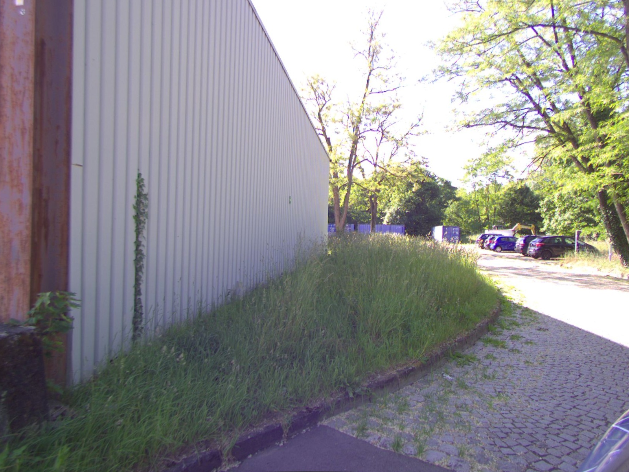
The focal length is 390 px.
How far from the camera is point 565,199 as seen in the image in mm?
49786

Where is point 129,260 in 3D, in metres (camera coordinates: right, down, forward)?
(-1.82, 0.24, 3.82)

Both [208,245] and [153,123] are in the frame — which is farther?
[208,245]

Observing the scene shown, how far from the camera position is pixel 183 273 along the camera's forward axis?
4887 millimetres

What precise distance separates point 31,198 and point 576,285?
13.9 metres

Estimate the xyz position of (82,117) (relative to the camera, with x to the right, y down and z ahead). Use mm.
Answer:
(-1902, -934, 3171)

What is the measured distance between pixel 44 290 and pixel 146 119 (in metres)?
1.91

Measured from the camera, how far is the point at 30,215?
9.26 feet

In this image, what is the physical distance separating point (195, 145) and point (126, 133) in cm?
138

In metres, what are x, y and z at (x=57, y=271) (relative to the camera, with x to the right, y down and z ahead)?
(-2.04, 0.27, 3.07)

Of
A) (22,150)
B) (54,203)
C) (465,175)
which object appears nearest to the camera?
(22,150)

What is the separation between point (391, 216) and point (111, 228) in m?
71.4

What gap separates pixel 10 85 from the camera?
108 inches

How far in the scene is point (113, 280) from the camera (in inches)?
144

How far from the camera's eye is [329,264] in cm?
661

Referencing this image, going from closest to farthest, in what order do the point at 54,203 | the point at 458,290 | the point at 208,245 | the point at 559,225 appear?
the point at 54,203
the point at 208,245
the point at 458,290
the point at 559,225

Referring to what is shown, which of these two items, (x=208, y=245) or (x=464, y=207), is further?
(x=464, y=207)

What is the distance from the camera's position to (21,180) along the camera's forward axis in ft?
8.99

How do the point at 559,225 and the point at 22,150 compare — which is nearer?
the point at 22,150

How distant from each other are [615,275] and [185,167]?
17.7 metres

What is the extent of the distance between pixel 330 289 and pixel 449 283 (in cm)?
223

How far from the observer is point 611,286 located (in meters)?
12.2

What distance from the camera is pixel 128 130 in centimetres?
378
